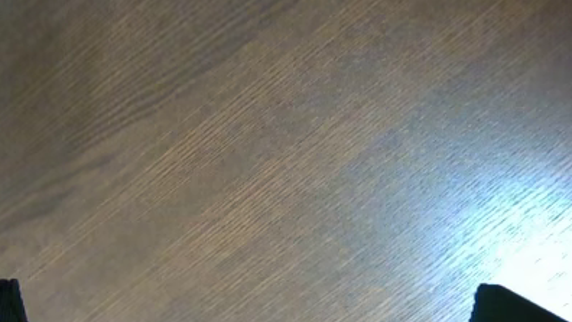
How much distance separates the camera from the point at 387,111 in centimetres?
30.3

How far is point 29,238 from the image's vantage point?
0.302 m

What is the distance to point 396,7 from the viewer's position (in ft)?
0.976

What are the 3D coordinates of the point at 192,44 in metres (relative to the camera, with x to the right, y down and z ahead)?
(-0.060, -0.076, 0.295)

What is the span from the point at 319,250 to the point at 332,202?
0.032 meters

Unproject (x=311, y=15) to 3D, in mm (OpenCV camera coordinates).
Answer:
(16, -93, 296)

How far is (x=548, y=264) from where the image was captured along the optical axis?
0.314 m

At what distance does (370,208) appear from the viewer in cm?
30.7

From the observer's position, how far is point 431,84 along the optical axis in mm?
302

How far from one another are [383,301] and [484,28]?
0.184 metres

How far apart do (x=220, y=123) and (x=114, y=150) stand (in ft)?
0.236

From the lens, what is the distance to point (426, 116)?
30.4 cm

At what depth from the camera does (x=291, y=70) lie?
299mm

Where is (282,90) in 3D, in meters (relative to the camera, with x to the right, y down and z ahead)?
(-0.003, -0.045, 0.300)

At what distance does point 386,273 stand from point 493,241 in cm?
7.0

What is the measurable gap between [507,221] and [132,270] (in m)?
0.243

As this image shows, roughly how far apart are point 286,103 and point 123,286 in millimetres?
162

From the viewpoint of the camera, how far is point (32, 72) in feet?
0.963
